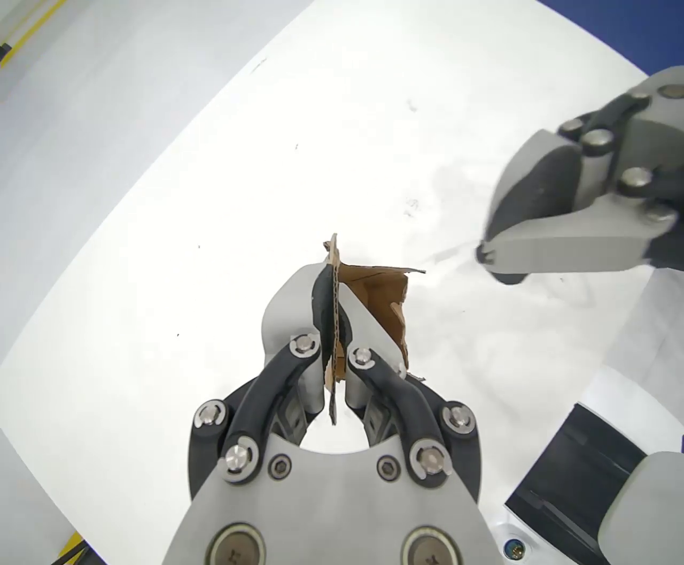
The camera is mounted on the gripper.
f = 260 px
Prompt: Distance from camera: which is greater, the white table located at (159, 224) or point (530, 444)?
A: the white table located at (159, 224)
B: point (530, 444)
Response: A

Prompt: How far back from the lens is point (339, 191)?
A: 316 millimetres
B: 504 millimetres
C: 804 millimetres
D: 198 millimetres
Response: A

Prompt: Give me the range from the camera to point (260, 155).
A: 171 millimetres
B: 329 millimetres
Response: B

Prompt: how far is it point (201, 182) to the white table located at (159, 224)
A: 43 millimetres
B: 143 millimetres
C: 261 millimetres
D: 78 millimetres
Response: D

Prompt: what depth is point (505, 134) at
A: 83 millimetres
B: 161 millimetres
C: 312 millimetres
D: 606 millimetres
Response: C

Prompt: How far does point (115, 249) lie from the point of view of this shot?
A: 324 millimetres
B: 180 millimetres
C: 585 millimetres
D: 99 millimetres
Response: A

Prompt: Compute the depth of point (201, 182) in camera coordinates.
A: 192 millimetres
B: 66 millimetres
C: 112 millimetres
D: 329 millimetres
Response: D

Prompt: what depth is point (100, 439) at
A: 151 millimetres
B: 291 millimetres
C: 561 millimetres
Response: B

